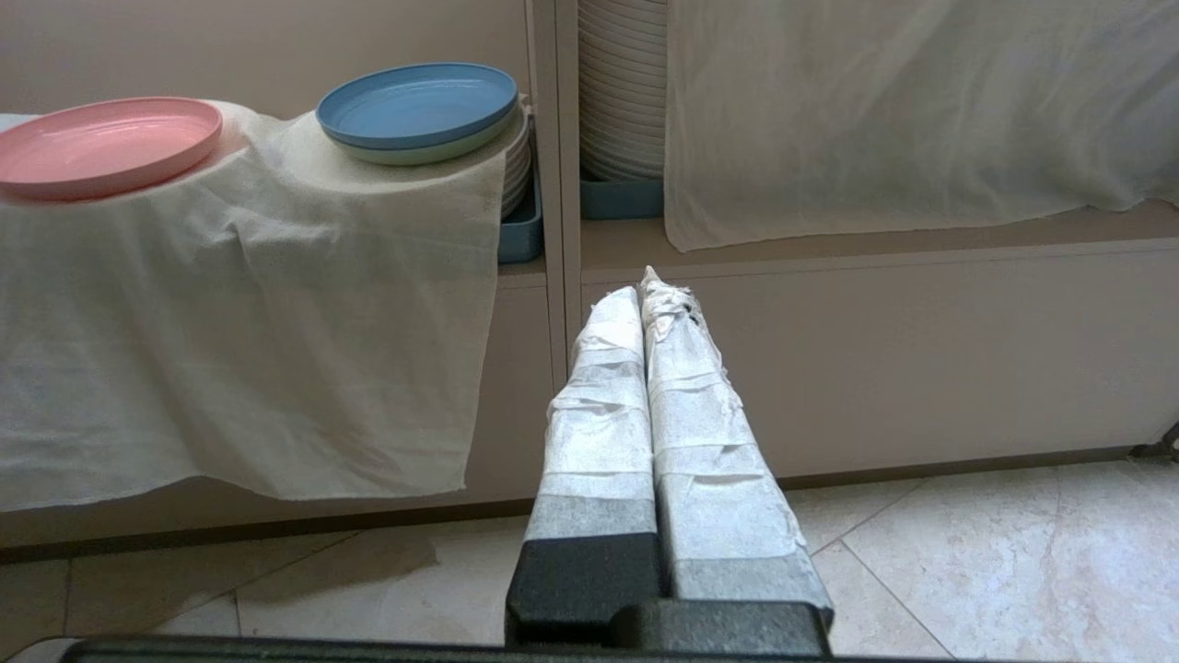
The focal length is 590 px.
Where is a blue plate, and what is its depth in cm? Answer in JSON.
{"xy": [415, 107], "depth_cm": 60.4}
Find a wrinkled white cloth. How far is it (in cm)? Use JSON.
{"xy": [247, 305], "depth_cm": 51.7}
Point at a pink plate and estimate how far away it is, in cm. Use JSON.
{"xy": [96, 150], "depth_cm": 55.2}
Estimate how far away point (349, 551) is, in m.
0.761
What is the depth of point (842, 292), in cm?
58.4
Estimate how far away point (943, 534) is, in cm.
76.9
